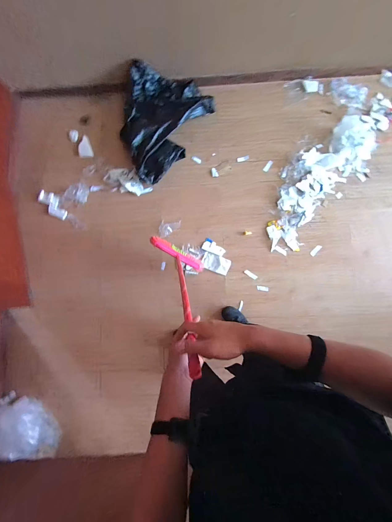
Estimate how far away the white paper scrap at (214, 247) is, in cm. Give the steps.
Edge pixels: (203, 242), (224, 253)
Physical size ≈ 14.7 cm
Size in pixels = √((224 − 203)² + (253 − 242)²) = 24 px
Focal length ≈ 240 px
Distance from the camera = focal length × physical size / size in pixels = 240 × 14.7 / 24 = 147.0 cm
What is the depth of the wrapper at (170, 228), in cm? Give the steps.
Edge pixels: (158, 227), (180, 227)
Physical size ≈ 14.0 cm
Size in pixels = 180 − 158 = 22 px
Distance from the camera = focal length × physical size / size in pixels = 240 × 14.0 / 22 = 152.7 cm
